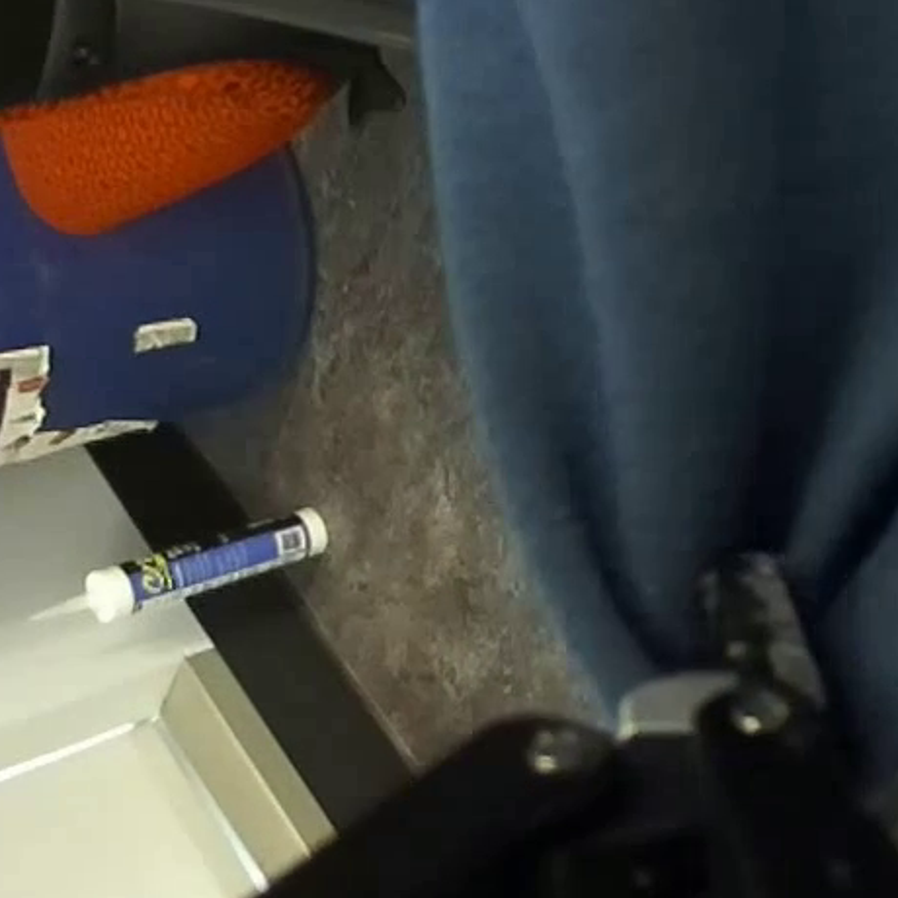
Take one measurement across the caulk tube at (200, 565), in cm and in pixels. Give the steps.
Physical size ~ 30.0 cm
Edges: (86, 601), (325, 527)
Apparent size = sqrt((325 - 86)**2 + (601 - 527)**2) = 250 px
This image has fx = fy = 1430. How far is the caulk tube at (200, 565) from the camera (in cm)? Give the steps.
Depth = focal length * physical size / apparent size = 1430 * 30.0 / 250 = 171.6 cm
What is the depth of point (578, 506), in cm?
17.9
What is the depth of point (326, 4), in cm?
47.2
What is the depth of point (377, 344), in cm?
166.2
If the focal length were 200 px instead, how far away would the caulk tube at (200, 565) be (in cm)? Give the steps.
Depth = focal length * physical size / apparent size = 200 * 30.0 / 250 = 24.0 cm
